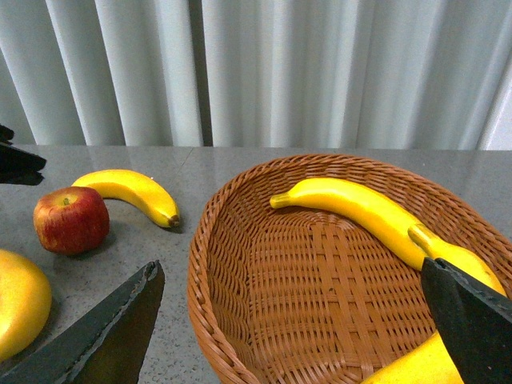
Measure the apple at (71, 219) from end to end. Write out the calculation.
Actual size ≈ 7.2 cm
Edge pixels: (61, 188), (82, 252)
Size in pixels = √((82 − 61)² + (252 − 188)²) = 67 px
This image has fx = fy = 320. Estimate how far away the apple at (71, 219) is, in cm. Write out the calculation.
Depth = focal length × actual size ÷ size in pixels = 320 × 7.2 ÷ 67 = 34.4 cm
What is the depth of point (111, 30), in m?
0.53
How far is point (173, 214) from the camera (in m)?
0.37
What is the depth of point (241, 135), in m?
0.65
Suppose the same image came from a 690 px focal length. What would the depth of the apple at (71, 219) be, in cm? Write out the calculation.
Depth = focal length × actual size ÷ size in pixels = 690 × 7.2 ÷ 67 = 74.1 cm
